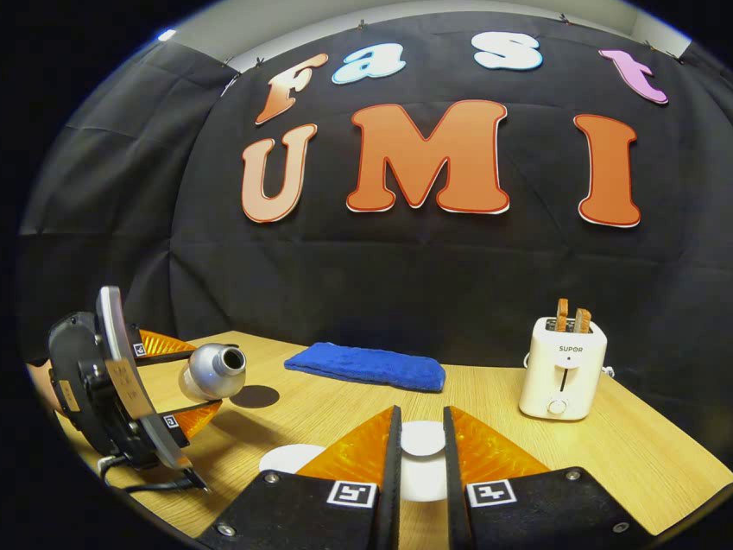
The image puts the white toaster located at [563, 369] at a depth of 305 mm.
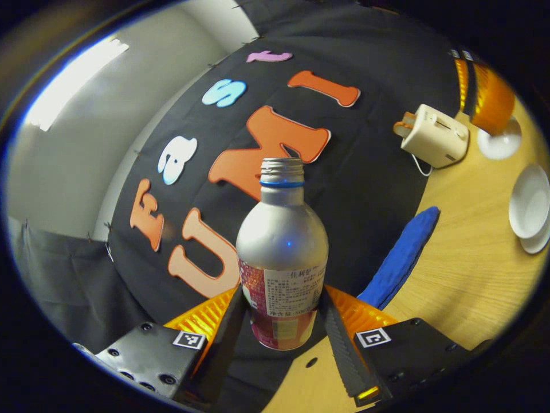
The image puts pixel [204, 180] at a depth of 568 mm.
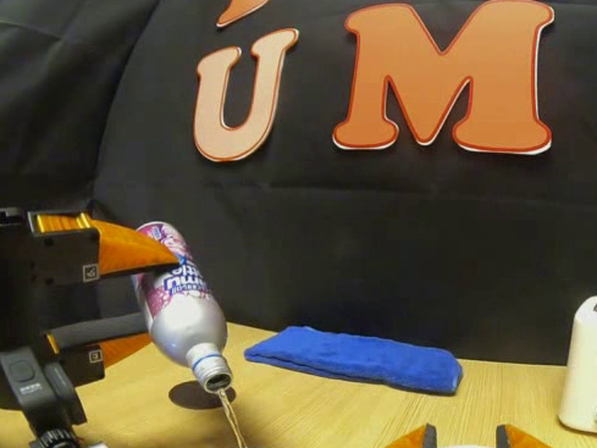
The image puts the blue cloth located at [357, 359] at a depth of 633 mm.
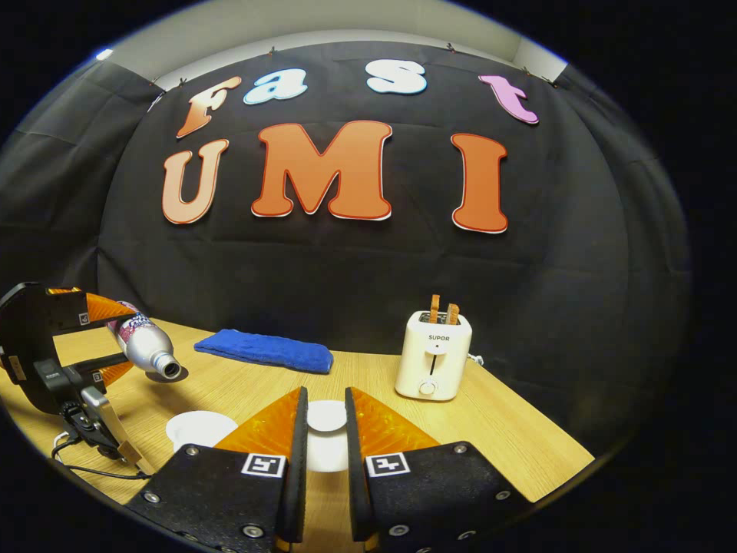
The image puts pixel [145, 171] at a depth of 656 mm.
